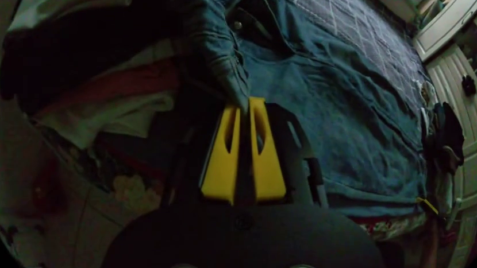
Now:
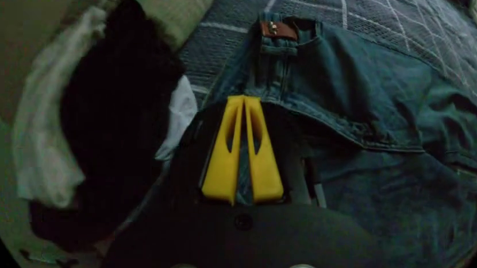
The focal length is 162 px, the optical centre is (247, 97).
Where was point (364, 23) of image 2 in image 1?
[306, 12]
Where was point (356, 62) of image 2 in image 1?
[295, 21]
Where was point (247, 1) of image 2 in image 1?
out of view
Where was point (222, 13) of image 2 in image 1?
out of view
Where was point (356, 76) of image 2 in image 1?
[293, 27]
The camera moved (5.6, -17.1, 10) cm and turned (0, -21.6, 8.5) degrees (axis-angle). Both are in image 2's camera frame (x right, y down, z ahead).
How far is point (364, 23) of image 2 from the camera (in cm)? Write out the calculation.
In image 1: (306, 12)
Lens distortion: too large to triangulate
Estimated depth ≈ 32.3 cm
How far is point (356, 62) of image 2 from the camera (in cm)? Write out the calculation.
In image 1: (295, 21)
Lens distortion: too large to triangulate
Estimated depth ≈ 22.1 cm
